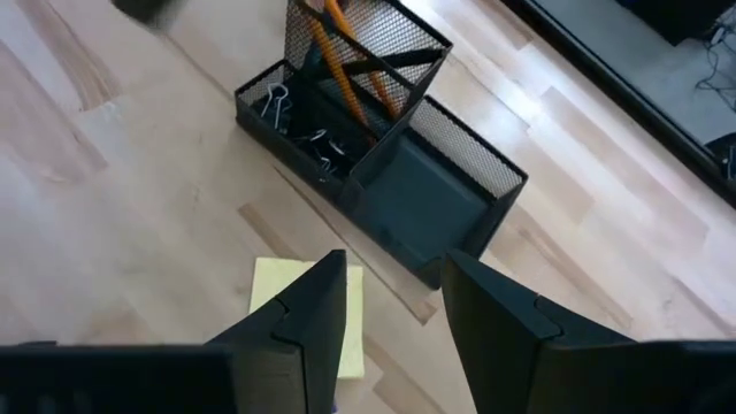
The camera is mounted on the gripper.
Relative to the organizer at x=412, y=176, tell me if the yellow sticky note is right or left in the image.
left
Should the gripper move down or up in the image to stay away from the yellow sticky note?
up
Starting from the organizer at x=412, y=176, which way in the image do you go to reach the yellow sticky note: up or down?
down
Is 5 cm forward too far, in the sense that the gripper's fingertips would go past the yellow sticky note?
no
